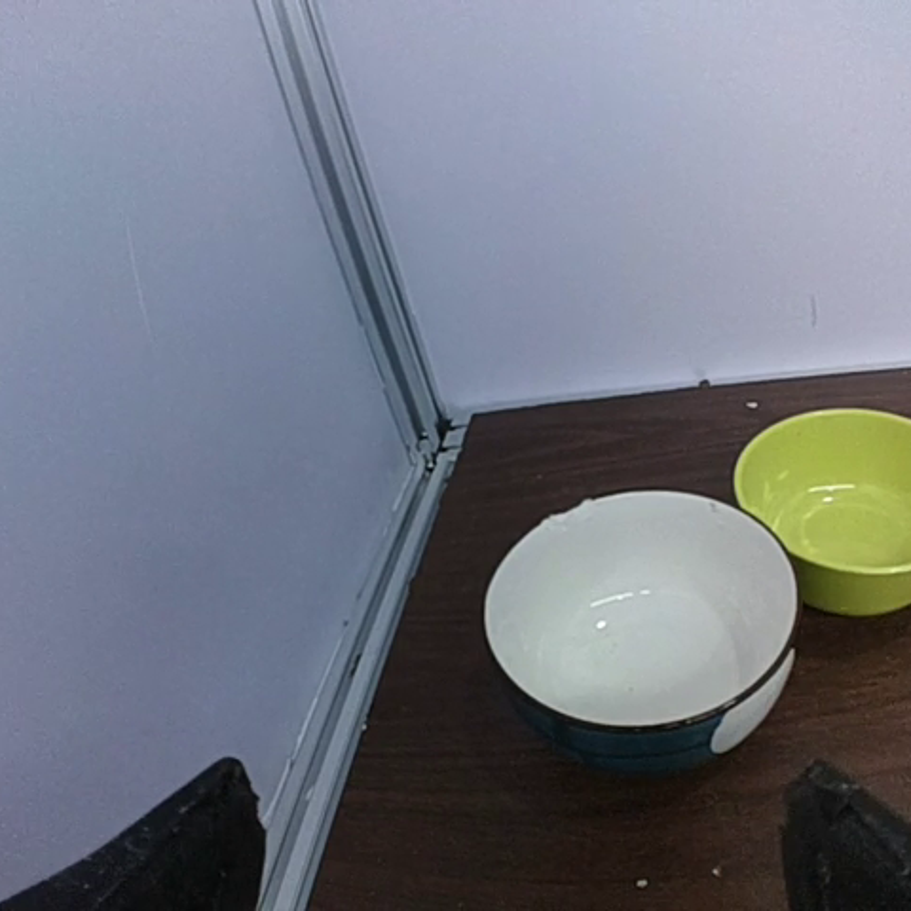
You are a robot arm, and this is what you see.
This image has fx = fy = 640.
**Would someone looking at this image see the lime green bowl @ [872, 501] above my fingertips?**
Yes.

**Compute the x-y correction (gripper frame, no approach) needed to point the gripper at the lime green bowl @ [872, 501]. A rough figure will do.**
176 mm to the right, 44 mm down.

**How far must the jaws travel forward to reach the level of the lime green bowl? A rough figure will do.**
194 mm.

